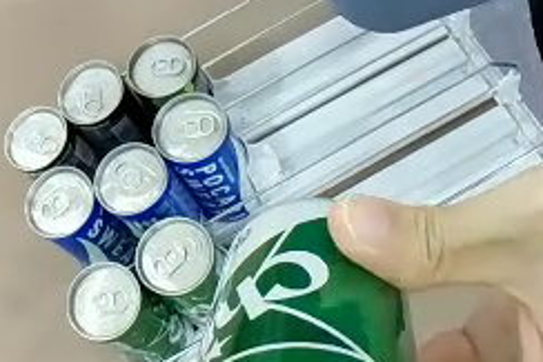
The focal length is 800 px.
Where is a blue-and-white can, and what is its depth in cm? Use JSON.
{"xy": [192, 136], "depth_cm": 52.7}
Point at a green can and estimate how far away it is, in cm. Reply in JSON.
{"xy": [110, 307], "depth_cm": 50.1}
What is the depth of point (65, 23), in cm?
74.3
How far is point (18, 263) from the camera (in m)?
0.679
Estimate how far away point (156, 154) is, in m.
0.524
